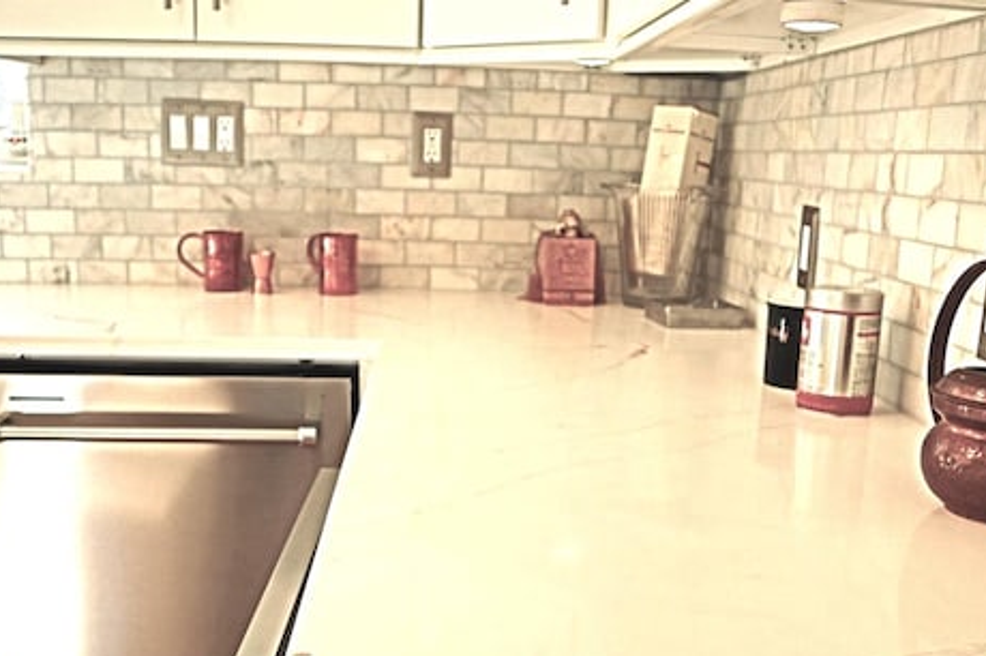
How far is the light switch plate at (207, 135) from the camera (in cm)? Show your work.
Edges: (161, 131), (244, 131)
True span ≈ 18.2 cm
Span in the image = 244 − 161 = 83 px
Focal length ≈ 1210 px
Distance from the camera = focal length × true span / span in the image = 1210 × 18.2 / 83 = 265.3 cm
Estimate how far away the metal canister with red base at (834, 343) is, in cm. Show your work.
Edges: (847, 287), (834, 415)
True span ≈ 16.9 cm
Span in the image = √((847 − 834)² + (415 − 287)²) = 129 px
Distance from the camera = focal length × true span / span in the image = 1210 × 16.9 / 129 = 158.5 cm
